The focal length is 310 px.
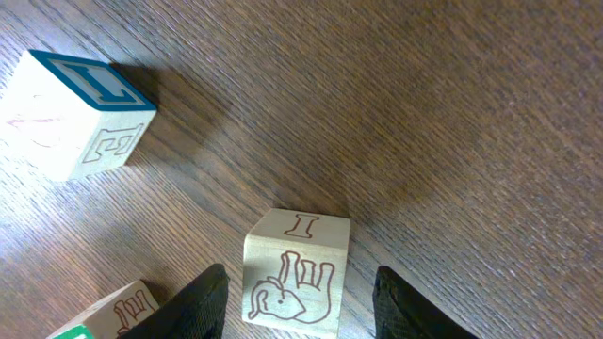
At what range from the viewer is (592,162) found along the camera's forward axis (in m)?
0.096

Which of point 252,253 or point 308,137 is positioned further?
point 308,137

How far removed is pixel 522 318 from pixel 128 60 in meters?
0.176

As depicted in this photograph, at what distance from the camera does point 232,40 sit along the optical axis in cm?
11.1

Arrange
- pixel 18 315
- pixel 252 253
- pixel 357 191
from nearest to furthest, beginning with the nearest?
pixel 252 253 → pixel 357 191 → pixel 18 315

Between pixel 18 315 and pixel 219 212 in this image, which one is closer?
pixel 219 212

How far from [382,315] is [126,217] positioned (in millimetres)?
112

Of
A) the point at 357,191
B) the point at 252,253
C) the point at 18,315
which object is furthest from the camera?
the point at 18,315

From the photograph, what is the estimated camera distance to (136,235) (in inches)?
5.27

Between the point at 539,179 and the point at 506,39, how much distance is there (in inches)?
1.83

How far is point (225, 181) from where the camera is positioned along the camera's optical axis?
12.1 cm

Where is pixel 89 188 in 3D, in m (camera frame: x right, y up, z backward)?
(-0.093, -0.009, -0.134)

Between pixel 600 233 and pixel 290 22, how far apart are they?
0.407 feet

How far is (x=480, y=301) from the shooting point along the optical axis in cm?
11.0

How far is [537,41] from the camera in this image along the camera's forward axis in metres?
0.093

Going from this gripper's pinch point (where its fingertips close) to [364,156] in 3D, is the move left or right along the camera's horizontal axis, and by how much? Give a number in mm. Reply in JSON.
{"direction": "right", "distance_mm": 23}

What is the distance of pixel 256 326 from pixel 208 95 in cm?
9.8

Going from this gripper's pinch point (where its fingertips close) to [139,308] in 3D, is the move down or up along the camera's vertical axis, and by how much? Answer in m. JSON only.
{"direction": "down", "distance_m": 0.025}

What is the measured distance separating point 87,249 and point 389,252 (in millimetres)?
135

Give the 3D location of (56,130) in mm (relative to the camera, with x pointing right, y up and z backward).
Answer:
(-77, 12, -96)

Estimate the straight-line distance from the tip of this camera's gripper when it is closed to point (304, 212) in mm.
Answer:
29

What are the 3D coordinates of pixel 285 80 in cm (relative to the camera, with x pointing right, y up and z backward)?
(-0.5, 3.2, -11.0)

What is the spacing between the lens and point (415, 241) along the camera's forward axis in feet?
0.363

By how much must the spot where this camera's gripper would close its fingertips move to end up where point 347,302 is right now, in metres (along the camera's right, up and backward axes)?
(0.019, -0.018, -0.025)

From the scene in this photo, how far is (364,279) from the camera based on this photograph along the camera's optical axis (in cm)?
11.7

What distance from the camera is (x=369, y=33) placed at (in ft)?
0.333

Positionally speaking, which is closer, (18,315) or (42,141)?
(42,141)
